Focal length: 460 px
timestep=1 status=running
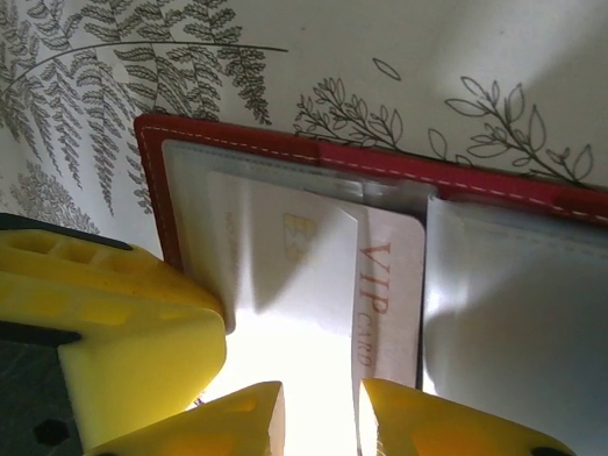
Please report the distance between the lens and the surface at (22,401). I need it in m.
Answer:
It's about 0.084 m away.
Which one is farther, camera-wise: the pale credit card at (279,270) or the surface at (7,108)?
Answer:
That's the surface at (7,108).
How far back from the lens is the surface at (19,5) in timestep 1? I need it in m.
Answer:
Estimated at 0.136 m.
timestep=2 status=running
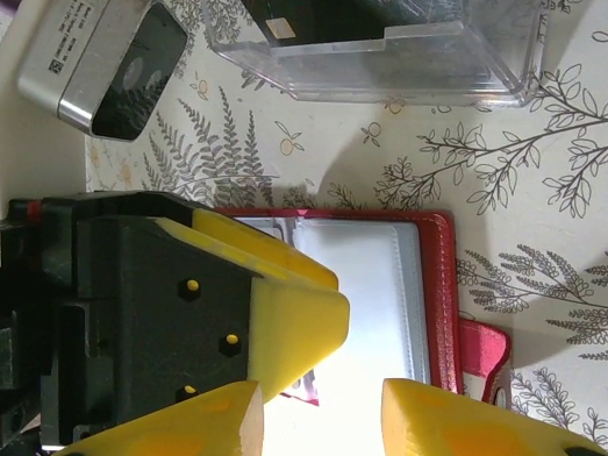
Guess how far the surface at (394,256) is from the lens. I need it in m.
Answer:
0.174 m, roughly.
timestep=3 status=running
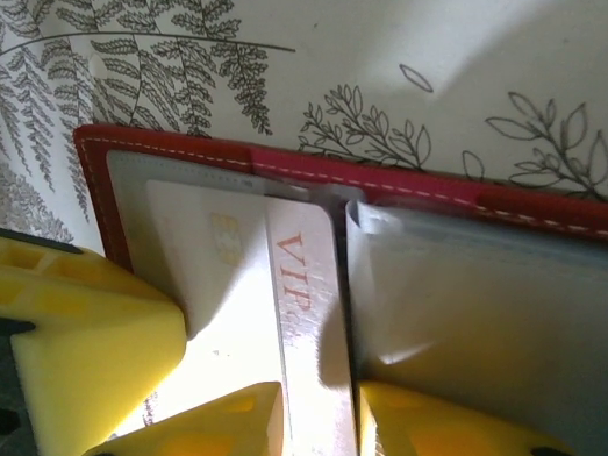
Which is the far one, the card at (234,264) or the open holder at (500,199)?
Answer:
I'd go with the card.
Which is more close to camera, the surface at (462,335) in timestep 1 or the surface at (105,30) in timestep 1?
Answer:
It looks like the surface at (462,335) in timestep 1 is nearer.
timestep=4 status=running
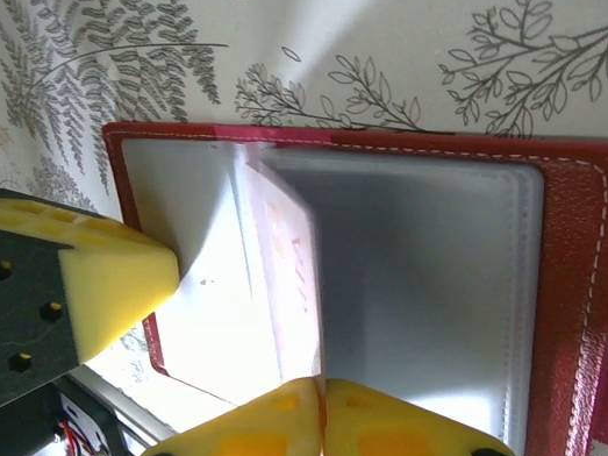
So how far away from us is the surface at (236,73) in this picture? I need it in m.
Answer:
The depth is 0.118 m.
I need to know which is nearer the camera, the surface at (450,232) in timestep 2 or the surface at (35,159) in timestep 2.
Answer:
The surface at (35,159) in timestep 2 is nearer the lens.
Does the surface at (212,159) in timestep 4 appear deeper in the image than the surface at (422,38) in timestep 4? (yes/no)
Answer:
Yes.
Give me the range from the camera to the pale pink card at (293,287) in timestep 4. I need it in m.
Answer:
0.126 m.
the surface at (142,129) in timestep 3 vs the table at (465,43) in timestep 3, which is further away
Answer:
the surface at (142,129) in timestep 3
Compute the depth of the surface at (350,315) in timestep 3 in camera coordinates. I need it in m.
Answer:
It's roughly 0.087 m from the lens.
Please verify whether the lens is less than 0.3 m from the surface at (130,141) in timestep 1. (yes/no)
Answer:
Yes.
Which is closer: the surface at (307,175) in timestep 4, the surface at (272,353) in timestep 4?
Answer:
The surface at (307,175) in timestep 4 is closer.
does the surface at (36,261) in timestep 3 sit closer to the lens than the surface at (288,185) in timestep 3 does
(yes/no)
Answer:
No.
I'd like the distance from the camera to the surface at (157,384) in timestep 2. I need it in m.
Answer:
Looks like 0.116 m.
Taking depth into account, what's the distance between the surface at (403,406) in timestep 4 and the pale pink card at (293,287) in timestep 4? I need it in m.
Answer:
Roughly 0.055 m in a straight line.
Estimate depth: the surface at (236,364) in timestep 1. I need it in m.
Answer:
Somewhere near 0.136 m.
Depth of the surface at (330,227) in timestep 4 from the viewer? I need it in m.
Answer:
Its depth is about 0.111 m.
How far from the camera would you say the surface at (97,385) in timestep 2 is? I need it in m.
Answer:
Roughly 0.119 m from the viewpoint.
